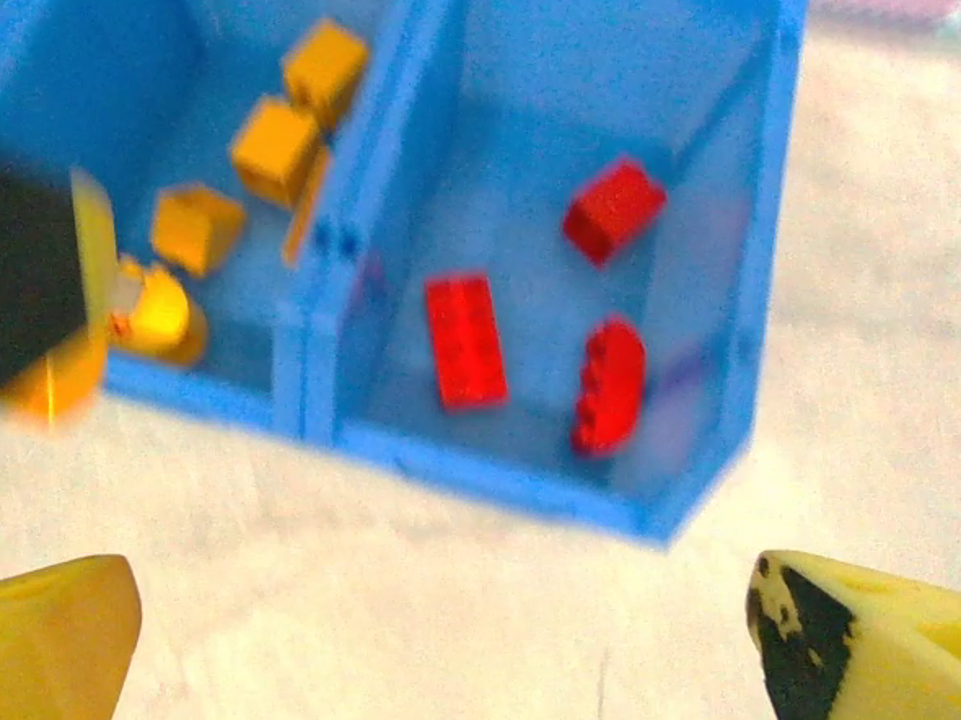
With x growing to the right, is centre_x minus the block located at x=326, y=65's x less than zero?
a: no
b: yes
a
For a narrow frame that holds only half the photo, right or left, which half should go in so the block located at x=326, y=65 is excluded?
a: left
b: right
b
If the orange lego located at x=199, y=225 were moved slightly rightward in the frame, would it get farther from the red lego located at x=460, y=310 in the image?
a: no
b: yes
a
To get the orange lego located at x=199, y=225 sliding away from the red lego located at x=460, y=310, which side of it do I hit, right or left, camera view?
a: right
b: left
a
